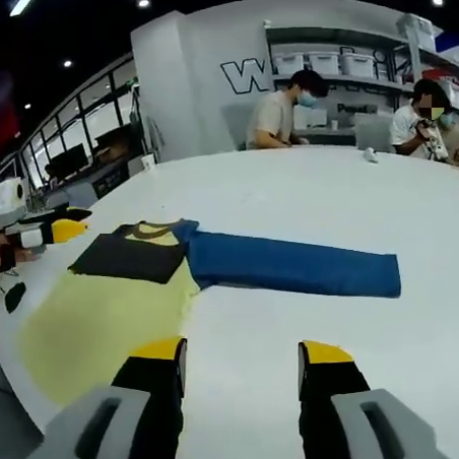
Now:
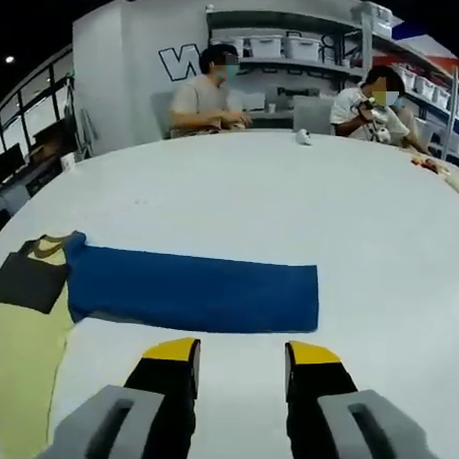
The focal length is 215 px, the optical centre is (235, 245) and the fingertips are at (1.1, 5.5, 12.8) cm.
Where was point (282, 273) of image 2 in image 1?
[371, 259]
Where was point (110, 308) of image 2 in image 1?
[241, 277]
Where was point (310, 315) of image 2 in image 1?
[394, 290]
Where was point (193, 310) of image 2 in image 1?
[306, 283]
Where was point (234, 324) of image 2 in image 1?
[341, 293]
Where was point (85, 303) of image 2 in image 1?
[211, 275]
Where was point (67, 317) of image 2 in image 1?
[192, 285]
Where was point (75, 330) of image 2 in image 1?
[201, 296]
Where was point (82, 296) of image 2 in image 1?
[206, 269]
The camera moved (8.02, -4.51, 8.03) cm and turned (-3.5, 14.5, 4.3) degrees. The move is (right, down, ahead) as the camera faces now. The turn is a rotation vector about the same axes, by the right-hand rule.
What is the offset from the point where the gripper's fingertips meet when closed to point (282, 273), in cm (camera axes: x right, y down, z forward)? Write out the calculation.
Match in image 1: (371, 259)
Lens distortion: large, but it has little effect on this depth
Corrected for the turn = (371, 259) rotated by (3.5, -14.5, -4.3) degrees = (304, 238)
Disparity in y = 238 − 273 = -35 px
Pixels from centre = 238 − 245 = -7 px
Depth = (focal length × move down − pixels from centre × move ahead) / disparity = (215 × (-4.51) − (-7) × 8.03) / (-35) = (-969.65 − (-56.21)) / (-35) = -913.44 / (-35) = 26.1 cm
Right of the camera ≈ 5.9 cm
Down from the camera ≈ 3.5 cm
From the fingertips = (right, down, depth) − fingertips = (5.9, 3.5, 26.1) − (1.1, 5.5, 12.8) = (4.8, -2.0, 13.3) cm
Between the fingers? no
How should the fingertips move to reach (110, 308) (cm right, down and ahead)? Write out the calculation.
Match in image 1: (241, 277)
Lens distortion: too large to triangulate
Depth by eye ≈ 21.4 cm
Right of the camera ≈ -14.7 cm
Down from the camera ≈ 7.4 cm
From the fingertips = (right, down, depth) − fingertips = (-14.7, 7.4, 21.4) − (1.1, 5.5, 12.8) = (-15.8, 1.9, 8.6) cm
Between the fingers? no
